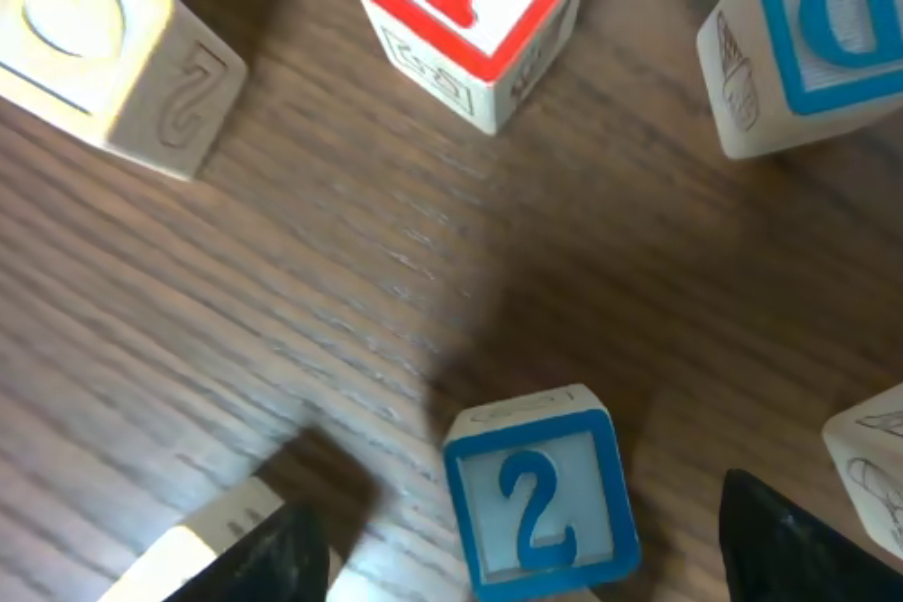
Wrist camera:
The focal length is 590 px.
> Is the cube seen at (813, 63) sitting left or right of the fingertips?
Right.
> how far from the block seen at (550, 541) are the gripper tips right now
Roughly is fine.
1 centimetre.
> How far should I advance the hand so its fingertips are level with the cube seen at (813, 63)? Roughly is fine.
4 centimetres.
